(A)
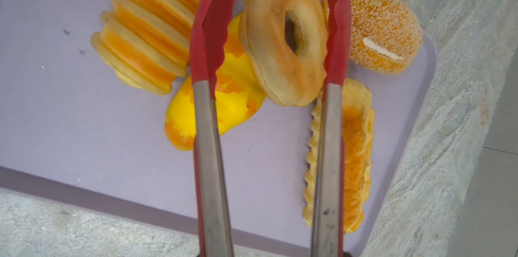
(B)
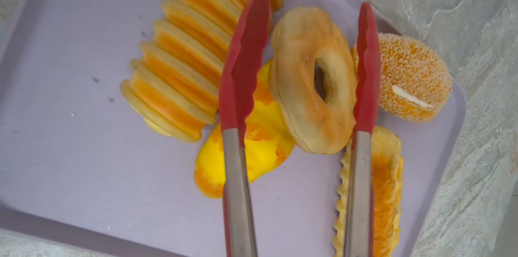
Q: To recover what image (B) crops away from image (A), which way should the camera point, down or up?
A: Down.
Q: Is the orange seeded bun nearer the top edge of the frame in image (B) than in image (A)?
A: No.
